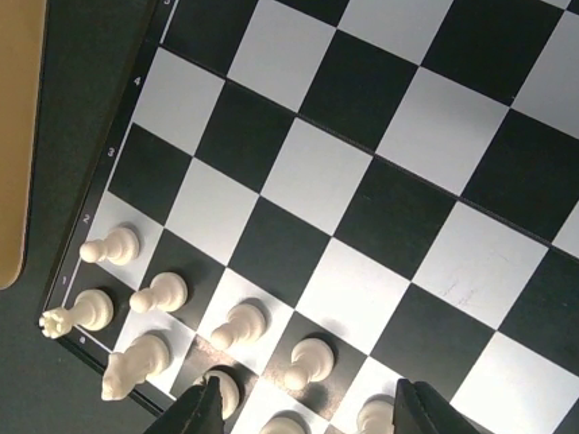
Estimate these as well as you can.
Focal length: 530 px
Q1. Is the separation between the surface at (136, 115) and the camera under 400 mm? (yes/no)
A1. Yes

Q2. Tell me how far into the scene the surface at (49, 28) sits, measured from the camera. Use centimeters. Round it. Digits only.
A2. 24

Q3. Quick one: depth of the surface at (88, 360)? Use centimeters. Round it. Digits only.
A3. 24

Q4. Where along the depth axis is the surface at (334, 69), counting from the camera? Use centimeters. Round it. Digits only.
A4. 18

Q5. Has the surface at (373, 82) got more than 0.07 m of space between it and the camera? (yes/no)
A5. Yes

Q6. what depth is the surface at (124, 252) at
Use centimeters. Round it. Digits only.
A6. 21

